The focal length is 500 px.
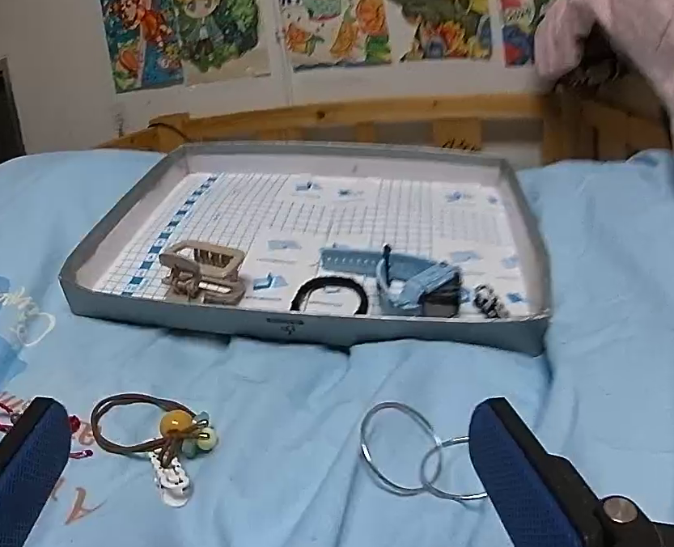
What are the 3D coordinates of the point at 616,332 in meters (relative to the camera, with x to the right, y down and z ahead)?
(0.162, 0.034, 0.253)

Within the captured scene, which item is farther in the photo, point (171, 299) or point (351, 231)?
point (351, 231)

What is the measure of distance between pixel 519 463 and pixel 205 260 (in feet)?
0.983

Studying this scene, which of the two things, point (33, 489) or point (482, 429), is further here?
point (482, 429)

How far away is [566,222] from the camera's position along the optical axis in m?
0.385

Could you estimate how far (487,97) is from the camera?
43.64 inches

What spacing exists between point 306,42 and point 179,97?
401 millimetres

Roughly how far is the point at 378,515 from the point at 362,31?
117.2 centimetres

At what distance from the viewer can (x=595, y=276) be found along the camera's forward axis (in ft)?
1.024

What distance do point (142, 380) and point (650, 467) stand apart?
10.84 inches

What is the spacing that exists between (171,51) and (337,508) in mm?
1350

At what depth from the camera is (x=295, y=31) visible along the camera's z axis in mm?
1160

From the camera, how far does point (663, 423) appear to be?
0.593 feet

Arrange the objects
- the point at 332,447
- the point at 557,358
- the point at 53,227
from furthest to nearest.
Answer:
the point at 53,227 → the point at 557,358 → the point at 332,447

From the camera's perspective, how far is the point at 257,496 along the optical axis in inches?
7.95

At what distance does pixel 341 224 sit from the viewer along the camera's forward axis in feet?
1.408

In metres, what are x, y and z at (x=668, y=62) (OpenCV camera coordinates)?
(0.364, -0.216, 0.410)

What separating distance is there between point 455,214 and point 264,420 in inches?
10.52

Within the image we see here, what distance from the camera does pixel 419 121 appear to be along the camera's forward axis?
1.165 m

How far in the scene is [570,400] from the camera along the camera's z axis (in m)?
0.211

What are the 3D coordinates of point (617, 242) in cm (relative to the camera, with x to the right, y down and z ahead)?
(21.4, -2.2, 33.4)

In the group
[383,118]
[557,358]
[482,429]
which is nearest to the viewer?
[482,429]
